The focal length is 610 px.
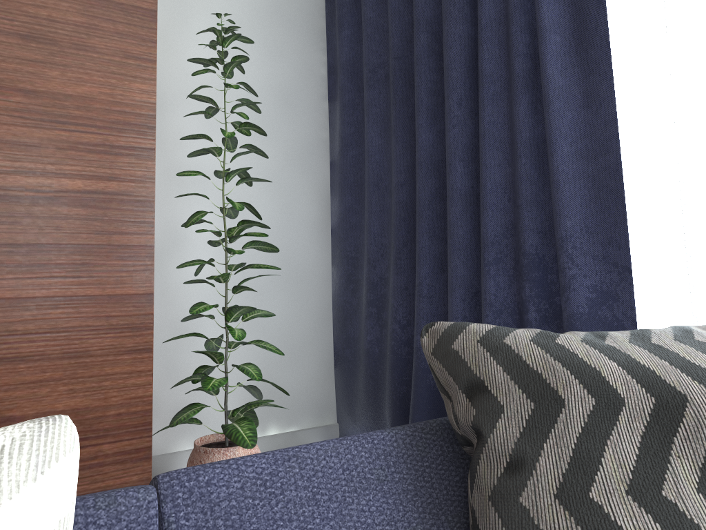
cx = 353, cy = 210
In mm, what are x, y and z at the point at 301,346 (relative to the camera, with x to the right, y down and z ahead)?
(-248, 657, 2942)

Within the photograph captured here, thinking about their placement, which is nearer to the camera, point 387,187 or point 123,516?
point 123,516

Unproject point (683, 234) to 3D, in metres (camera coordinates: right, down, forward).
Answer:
(0.89, 0.07, 1.64)

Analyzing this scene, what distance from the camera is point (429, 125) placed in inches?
97.2

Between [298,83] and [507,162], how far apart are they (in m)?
1.33

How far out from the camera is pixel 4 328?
137 cm

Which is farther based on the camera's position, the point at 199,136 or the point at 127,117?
the point at 199,136

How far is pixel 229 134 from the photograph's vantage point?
2.15 meters

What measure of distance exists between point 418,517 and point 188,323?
2039mm

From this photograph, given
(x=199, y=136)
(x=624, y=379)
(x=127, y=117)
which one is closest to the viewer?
(x=624, y=379)

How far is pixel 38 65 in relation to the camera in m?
1.47

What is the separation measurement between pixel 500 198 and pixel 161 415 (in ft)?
5.41

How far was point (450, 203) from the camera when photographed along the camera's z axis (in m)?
2.29

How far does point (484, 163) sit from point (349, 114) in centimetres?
99

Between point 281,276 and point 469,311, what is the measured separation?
1.02m

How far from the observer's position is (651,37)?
1.82 m

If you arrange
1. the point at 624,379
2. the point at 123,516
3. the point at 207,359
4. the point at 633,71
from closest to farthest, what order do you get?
the point at 123,516, the point at 624,379, the point at 633,71, the point at 207,359

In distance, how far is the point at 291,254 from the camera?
296cm

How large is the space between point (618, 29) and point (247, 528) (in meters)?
1.80

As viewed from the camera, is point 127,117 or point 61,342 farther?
point 127,117

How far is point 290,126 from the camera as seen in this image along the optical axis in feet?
9.95

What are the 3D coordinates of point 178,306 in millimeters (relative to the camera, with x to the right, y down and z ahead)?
(-754, 413, 2636)

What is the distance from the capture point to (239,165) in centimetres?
286
